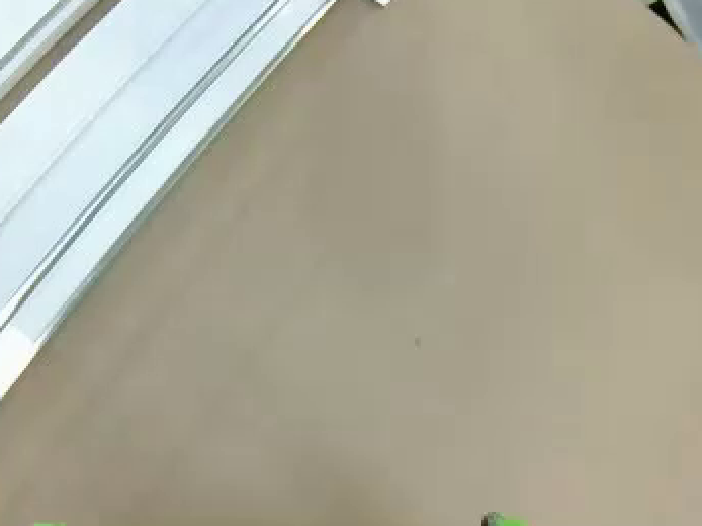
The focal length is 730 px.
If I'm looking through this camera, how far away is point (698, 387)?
The depth is 0.299 metres.

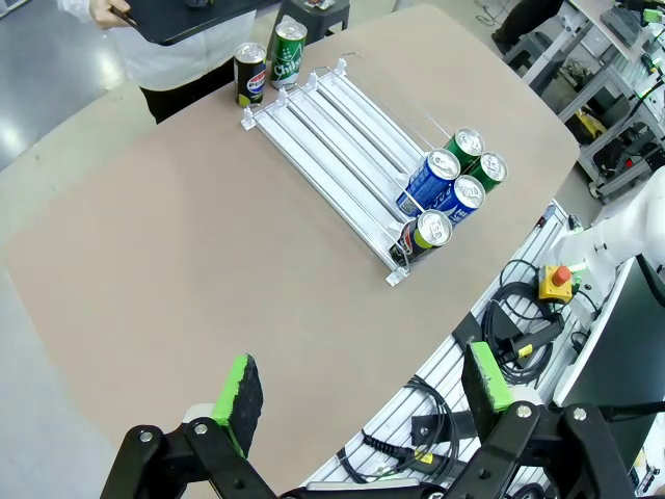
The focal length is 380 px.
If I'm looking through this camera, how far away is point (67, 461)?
The depth is 1.015 metres.

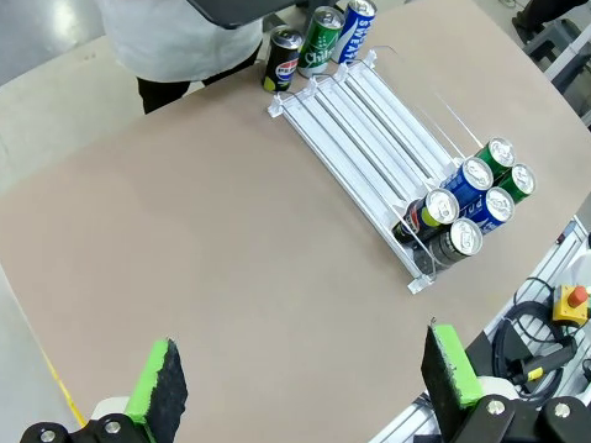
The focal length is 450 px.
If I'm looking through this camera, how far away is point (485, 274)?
The depth is 0.711 metres.

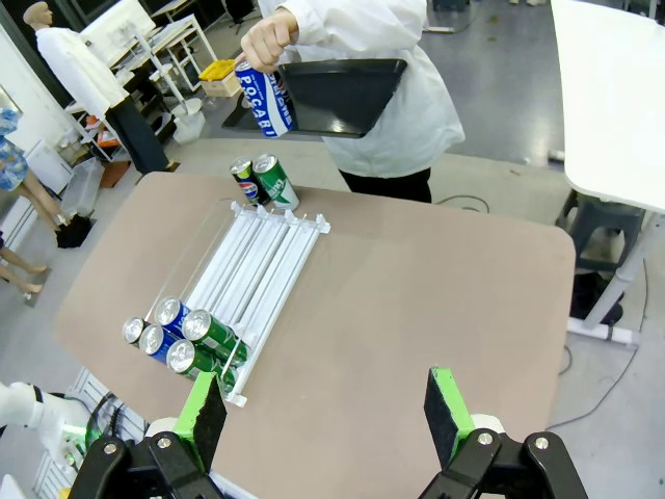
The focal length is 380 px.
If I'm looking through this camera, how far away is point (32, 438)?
The depth is 1.686 metres.

